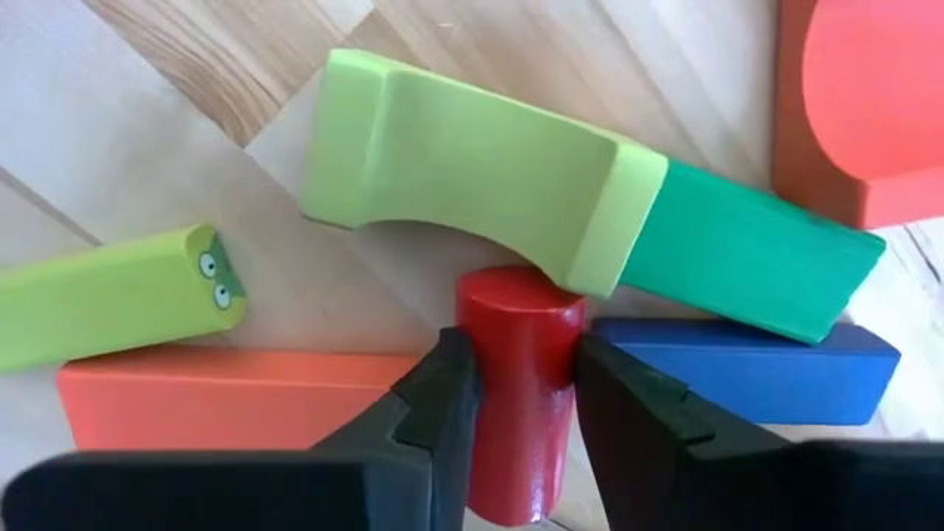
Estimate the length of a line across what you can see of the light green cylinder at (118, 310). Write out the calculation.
Real span ≈ 2.2 cm
Edges: (106, 248), (126, 348)
Span in the image = √((126 - 106)² + (348 - 248)²) = 102 px
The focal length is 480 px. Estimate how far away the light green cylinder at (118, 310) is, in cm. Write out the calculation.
Distance from the camera = focal length × real span / span in the image = 480 × 2.2 / 102 = 10.4 cm
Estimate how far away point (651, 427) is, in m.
0.06
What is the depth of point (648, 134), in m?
0.10
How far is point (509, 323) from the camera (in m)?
0.09
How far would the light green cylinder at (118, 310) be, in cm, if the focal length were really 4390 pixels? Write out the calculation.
Distance from the camera = focal length × real span / span in the image = 4390 × 2.2 / 102 = 94.7 cm
